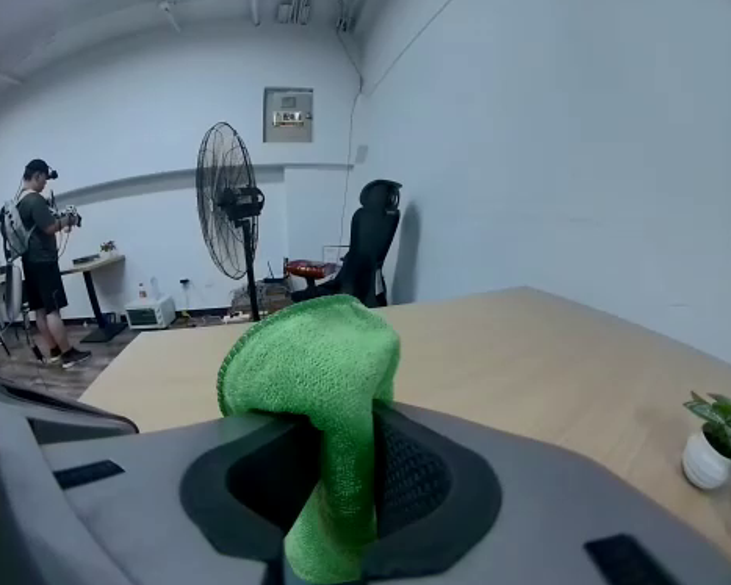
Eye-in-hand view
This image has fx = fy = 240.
What is the depth value of the point at (525, 332)?
392 mm
How far is the point at (205, 91) from the point at (359, 385)?
2683 mm
What's the distance to the point at (451, 240) from the camera position?
1123 mm
How far does the point at (492, 266) lie from the point of view of this shot?
910 mm
